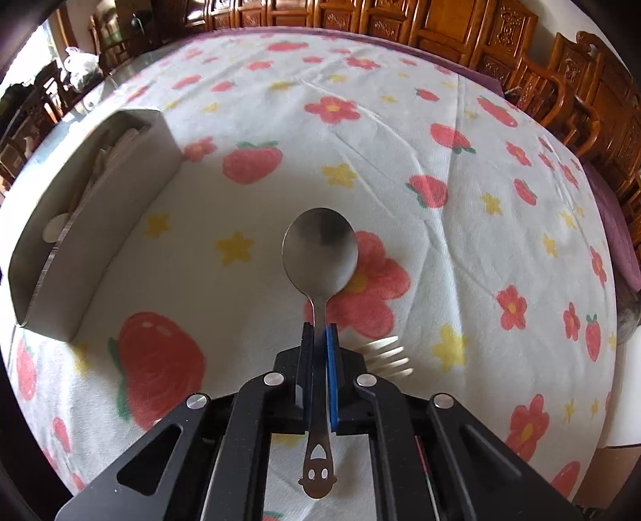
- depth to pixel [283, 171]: 7.0 in
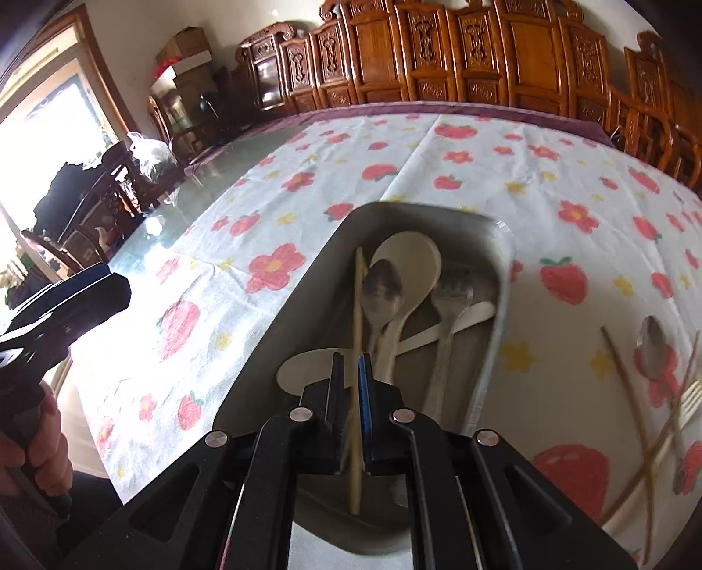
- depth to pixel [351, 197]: 12.4 in
